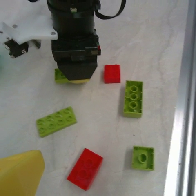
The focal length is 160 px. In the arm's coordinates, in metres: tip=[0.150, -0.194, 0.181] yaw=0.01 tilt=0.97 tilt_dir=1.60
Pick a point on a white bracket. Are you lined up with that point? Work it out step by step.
White bracket: at (28, 34)
Spot straight below the gripper: (126, 177)
Offset right in the picture ≈ -0.122 m
Offset up in the picture ≈ 0.161 m
Picture right, in the arm's axes = (cos(yaw), sin(yaw)) = (cos(0.01), sin(0.01)) = (1.000, 0.010)
Picture up, in the arm's axes = (-sin(yaw), cos(yaw)) = (-0.010, 1.000)
Move = offset right * picture right + offset up * picture up = -0.122 * (1.000, 0.010) + 0.161 * (-0.010, 1.000) = (-0.124, 0.160) m
Goal = tip + move = (0.150, -0.194) + (-0.124, 0.160) = (0.026, -0.034) m
Distance to move = sqrt((-0.124)^2 + 0.160^2) = 0.202 m
Lined up (within 0.02 m)? 0.202 >= 0.02, so no
